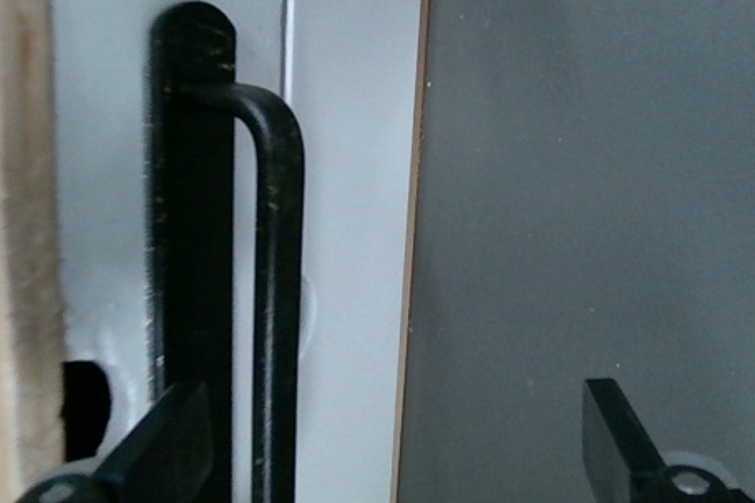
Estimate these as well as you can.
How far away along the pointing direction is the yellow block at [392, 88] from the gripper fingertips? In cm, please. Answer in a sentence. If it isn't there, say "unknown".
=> unknown
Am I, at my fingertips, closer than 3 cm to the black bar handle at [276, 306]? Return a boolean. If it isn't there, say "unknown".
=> false
